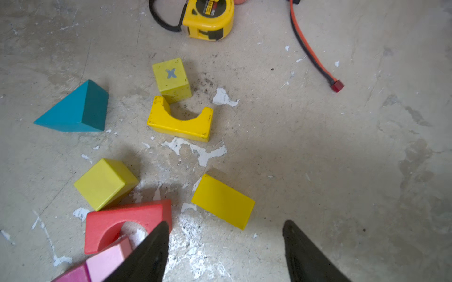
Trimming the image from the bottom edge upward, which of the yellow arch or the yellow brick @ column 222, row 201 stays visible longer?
the yellow arch
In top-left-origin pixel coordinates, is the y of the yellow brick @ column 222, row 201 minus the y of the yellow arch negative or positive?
positive
